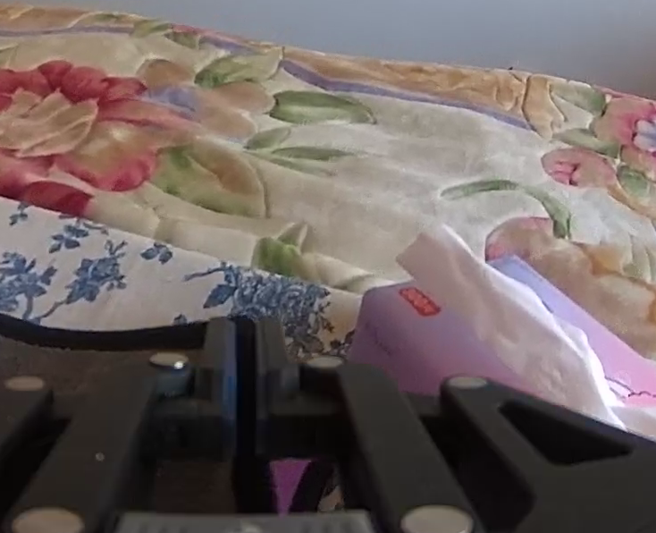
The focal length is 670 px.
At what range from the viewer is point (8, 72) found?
610 millimetres

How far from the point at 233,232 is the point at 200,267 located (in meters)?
0.060

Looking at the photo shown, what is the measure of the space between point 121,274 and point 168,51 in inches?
17.14

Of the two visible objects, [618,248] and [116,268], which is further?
[618,248]

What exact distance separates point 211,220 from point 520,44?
3.901 ft

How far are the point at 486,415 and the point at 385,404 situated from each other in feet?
0.044

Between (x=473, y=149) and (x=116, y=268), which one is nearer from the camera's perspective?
(x=116, y=268)

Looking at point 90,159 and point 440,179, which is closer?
point 90,159

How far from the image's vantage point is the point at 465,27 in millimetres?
1414

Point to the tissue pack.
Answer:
[475, 342]

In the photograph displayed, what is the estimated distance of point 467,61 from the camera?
1.453m

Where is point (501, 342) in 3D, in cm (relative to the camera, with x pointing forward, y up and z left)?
(21.2, -2.6, -5.7)

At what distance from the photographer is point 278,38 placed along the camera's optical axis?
4.917 feet

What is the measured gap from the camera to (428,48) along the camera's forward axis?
1453mm

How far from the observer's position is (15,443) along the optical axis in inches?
2.80

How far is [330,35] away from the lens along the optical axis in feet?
4.834

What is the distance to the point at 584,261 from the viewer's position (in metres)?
0.460

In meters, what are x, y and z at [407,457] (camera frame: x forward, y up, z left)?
(0.073, -0.022, -0.009)
